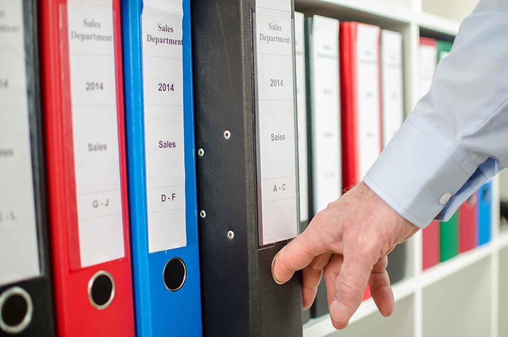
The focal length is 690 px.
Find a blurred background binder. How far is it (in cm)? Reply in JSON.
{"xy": [301, 130], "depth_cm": 74.9}
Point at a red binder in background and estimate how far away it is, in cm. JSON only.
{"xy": [359, 101], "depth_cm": 81.6}
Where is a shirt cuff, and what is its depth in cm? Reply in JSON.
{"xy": [423, 173], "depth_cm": 64.1}
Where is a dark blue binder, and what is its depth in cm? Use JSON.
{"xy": [484, 213], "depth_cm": 107.2}
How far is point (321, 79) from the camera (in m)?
0.771
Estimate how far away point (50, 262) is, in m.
0.571
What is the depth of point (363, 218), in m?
0.622
